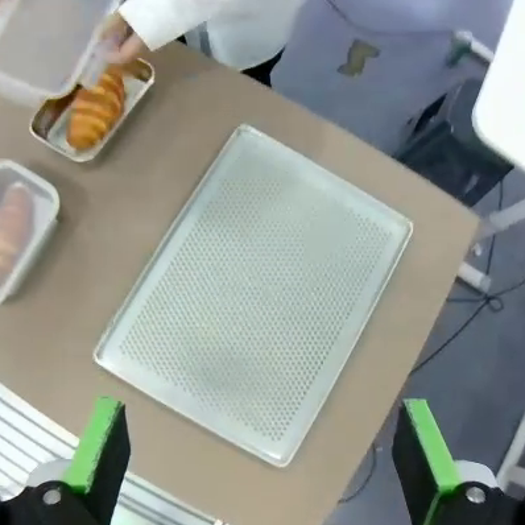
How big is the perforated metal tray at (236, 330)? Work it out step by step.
Physical span: about 40.9 cm
Opposite edges: (186, 416), (329, 173)
Apparent span = sqrt((329 - 186)^2 + (416 - 173)^2) = 282 px
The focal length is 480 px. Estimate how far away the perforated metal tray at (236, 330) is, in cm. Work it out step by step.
Depth = focal length * physical span / apparent span = 480 * 40.9 / 282 = 69.6 cm
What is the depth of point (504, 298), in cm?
166.6
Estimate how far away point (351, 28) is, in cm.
179.5
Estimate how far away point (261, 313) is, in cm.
66.2
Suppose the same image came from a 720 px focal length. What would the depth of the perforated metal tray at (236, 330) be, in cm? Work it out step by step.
Depth = focal length * physical span / apparent span = 720 * 40.9 / 282 = 104.4 cm
